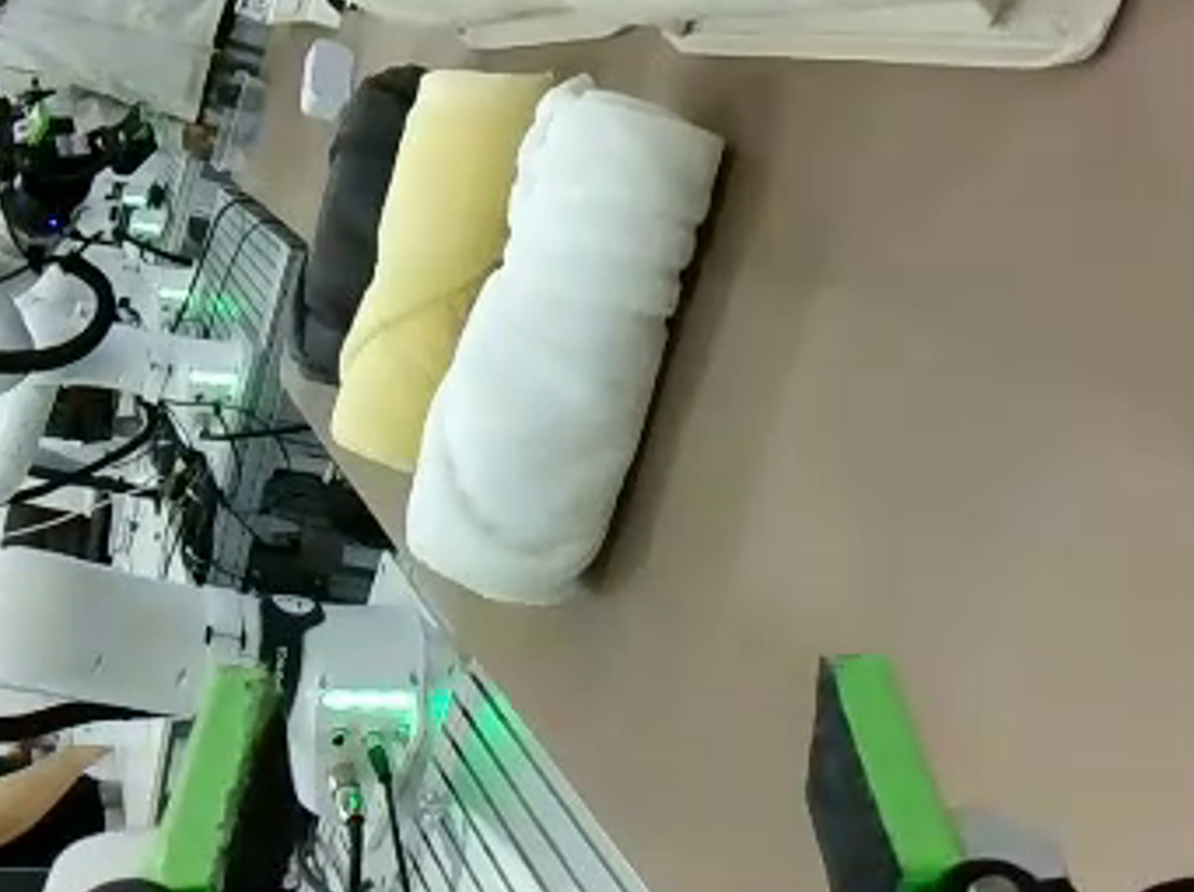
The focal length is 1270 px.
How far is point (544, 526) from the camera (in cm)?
50.2
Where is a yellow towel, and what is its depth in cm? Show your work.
Location: (470, 120)
Edges: (376, 459), (486, 76)
Span in pixels = sqrt((486 - 376)^2 + (459 - 76)^2) = 398 px
True span ≈ 20.8 cm
Distance from the camera = focal length * true span / span in pixels = 1270 * 20.8 / 398 = 66.4 cm
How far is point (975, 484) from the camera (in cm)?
35.2
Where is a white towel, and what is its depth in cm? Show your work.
Location: (533, 435)
Edges: (476, 593), (648, 104)
Span in pixels = sqrt((648 - 476)^2 + (593 - 104)^2) = 518 px
True span ≈ 20.6 cm
Distance from the camera = focal length * true span / span in pixels = 1270 * 20.6 / 518 = 50.5 cm
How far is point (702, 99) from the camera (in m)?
0.548
